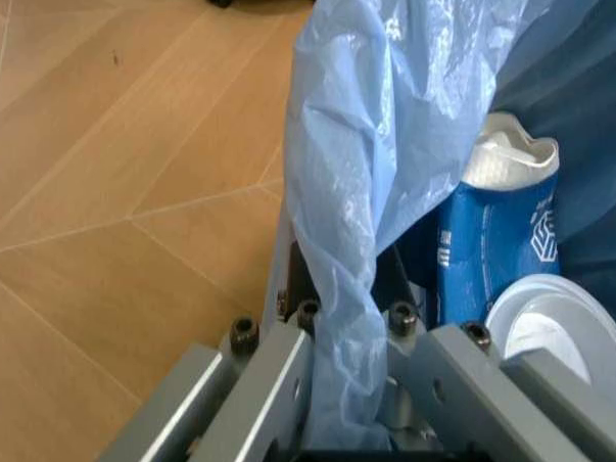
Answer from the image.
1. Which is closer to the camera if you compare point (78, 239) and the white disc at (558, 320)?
Pretty sure it's the white disc at (558, 320).
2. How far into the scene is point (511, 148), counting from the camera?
0.169 meters or so.
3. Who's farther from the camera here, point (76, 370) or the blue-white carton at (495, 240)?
Point (76, 370) lies farther out.
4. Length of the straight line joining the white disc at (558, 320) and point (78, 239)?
0.563 meters or so.
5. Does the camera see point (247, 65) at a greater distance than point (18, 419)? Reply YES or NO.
YES
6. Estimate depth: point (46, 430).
It's 0.385 meters away.
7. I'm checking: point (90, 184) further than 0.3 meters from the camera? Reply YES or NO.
YES
